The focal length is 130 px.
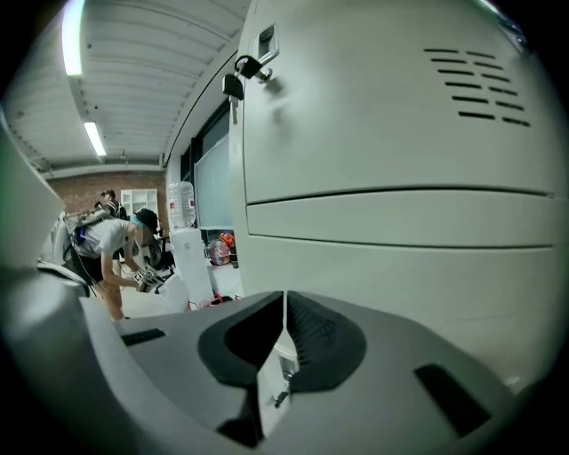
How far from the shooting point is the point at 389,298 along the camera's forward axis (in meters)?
0.063

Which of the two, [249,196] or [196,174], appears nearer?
[249,196]

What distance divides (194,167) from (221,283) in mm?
2274

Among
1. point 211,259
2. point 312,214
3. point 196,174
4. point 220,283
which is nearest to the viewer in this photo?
point 312,214

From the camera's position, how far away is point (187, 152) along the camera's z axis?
235.3 cm

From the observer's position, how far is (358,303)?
3.20 inches

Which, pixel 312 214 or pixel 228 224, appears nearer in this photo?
pixel 312 214

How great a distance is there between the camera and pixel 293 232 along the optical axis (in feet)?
0.330

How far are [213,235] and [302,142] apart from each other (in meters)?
2.157

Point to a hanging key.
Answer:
(234, 86)

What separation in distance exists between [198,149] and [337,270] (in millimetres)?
3015

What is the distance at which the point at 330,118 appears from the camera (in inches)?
2.76

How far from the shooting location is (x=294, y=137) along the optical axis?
0.088 meters

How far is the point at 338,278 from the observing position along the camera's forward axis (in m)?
0.082

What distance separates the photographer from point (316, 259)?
9.1 centimetres

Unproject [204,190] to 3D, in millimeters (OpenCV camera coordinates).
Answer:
(-1337, -588, 2000)

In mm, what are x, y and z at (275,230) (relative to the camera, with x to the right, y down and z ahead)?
(-8, 4, 112)

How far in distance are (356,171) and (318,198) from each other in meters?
0.029
